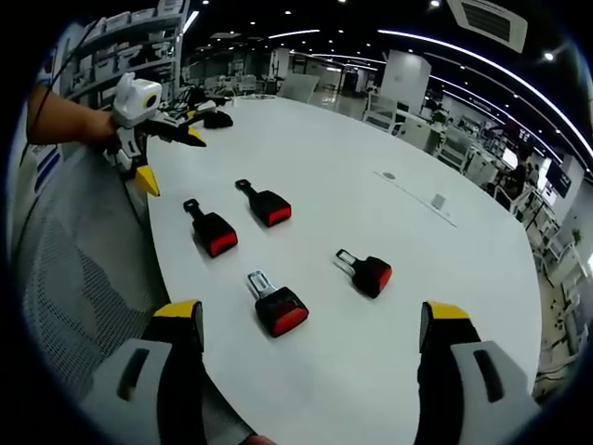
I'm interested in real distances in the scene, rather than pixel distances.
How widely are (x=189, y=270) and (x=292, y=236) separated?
18.3 cm

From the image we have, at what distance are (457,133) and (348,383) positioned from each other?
358.0cm

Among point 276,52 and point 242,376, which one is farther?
point 276,52

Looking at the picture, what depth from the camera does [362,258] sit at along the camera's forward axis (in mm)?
322

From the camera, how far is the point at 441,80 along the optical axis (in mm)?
3341

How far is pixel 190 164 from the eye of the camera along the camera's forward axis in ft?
1.64

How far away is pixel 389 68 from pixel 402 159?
17.807 feet

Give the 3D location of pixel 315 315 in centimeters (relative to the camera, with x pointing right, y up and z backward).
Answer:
(2.4, -12.2, -23.8)

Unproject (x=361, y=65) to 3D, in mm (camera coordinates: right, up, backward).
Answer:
(2070, 5168, -4673)

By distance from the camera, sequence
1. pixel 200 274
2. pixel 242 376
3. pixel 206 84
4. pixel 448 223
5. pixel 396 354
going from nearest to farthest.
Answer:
pixel 242 376 < pixel 396 354 < pixel 200 274 < pixel 448 223 < pixel 206 84

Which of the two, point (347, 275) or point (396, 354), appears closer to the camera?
point (396, 354)

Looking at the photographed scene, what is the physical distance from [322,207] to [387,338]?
28.7 centimetres

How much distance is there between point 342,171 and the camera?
0.57m

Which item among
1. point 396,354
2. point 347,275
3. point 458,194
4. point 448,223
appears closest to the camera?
point 396,354

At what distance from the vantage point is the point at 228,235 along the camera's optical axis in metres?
0.28

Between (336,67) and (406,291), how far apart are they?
719.4 cm

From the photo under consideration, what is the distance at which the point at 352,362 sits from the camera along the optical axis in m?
0.19

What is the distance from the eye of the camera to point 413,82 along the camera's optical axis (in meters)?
3.55

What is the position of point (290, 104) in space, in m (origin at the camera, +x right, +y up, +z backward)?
(-0.052, 0.891, -1.296)

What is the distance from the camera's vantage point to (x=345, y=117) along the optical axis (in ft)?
4.02

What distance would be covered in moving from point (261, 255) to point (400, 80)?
5.95 metres

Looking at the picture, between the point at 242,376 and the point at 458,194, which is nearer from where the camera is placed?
the point at 242,376

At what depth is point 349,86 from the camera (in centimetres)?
506.2
